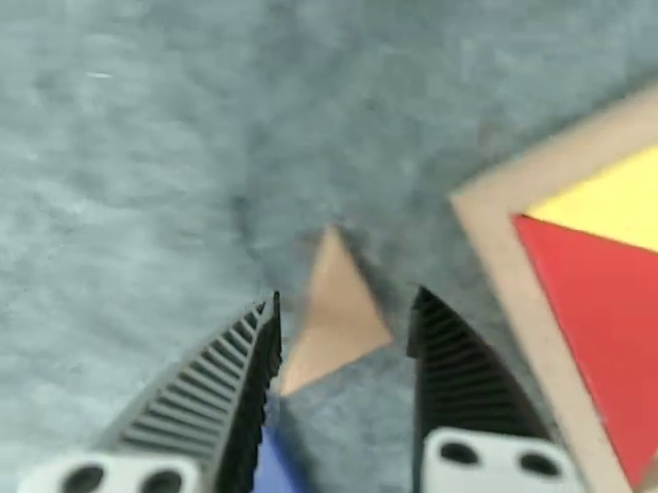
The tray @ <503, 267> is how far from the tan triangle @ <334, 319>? around 45 millimetres
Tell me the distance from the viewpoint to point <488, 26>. around 107 millimetres
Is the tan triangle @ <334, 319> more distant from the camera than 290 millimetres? nope
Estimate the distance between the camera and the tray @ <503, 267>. around 115 millimetres
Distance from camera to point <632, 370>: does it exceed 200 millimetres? nope
